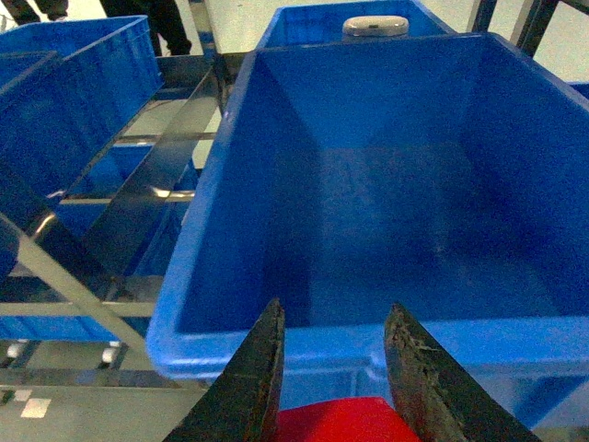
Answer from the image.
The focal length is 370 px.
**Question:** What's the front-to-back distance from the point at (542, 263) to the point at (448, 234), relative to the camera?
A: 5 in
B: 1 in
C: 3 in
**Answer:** C: 3 in

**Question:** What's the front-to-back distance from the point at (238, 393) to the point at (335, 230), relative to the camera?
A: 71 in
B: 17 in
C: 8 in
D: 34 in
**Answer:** B: 17 in

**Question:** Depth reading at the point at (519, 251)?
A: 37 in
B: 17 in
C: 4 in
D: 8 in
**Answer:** B: 17 in

